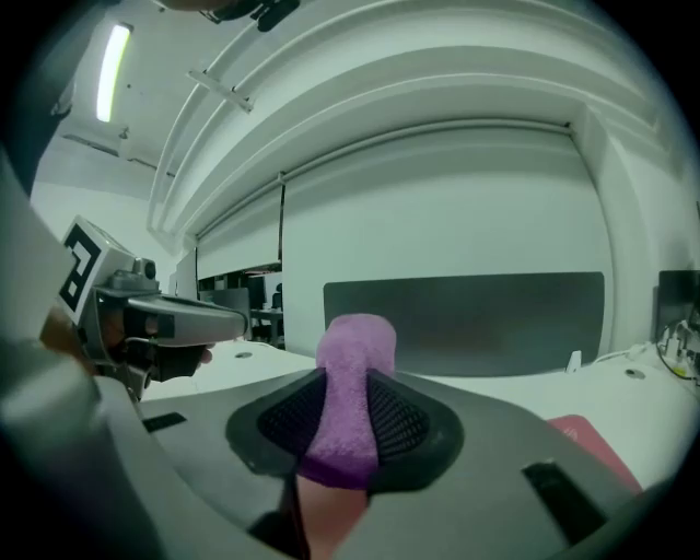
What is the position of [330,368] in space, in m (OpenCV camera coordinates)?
(-0.013, 0.057, 0.106)

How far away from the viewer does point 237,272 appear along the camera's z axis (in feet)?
4.070

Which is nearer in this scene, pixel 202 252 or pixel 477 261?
pixel 477 261

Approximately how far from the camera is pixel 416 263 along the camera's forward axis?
62.6 centimetres

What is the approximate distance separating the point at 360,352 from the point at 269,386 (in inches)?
2.51

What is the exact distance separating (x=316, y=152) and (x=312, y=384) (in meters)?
1.081

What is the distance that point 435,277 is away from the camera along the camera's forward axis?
1.129 ft

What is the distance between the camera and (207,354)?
5.43 inches

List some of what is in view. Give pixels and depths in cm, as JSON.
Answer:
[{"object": "cloth", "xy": [350, 404], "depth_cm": 9.1}]

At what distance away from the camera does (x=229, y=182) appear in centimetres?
92.5

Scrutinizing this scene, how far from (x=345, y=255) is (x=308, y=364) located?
49.2 centimetres

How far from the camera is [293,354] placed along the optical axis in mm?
548

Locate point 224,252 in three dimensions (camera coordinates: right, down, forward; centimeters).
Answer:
(-113.0, -29.7, 125.9)

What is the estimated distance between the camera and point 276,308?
1853 millimetres

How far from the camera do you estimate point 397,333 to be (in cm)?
38.1

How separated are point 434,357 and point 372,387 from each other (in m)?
0.329

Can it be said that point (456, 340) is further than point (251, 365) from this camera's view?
No

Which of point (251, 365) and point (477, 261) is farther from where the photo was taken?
point (477, 261)
